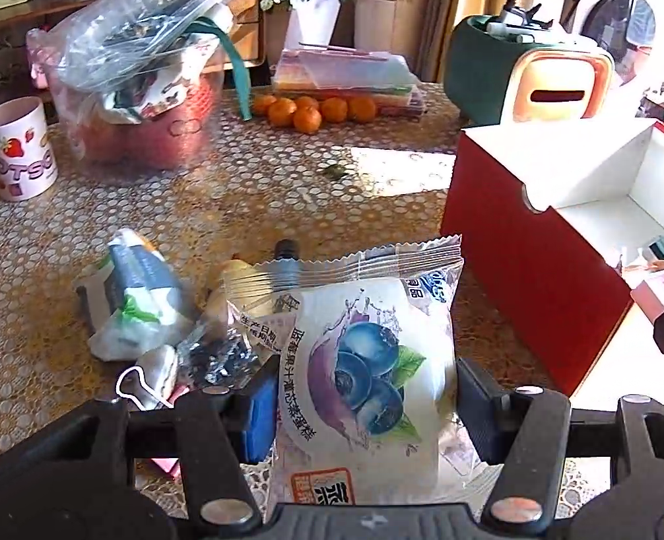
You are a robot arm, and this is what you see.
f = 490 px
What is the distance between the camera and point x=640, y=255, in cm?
Approximately 41.7 cm.
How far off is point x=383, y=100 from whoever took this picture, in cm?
Approximately 62.5 cm.
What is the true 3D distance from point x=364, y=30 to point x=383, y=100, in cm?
Approximately 133.8 cm.
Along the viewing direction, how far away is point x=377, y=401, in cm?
Approximately 12.2 cm.
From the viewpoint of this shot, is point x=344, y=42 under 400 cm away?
Yes.
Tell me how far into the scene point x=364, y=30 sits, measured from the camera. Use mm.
Approximately 1762 mm.
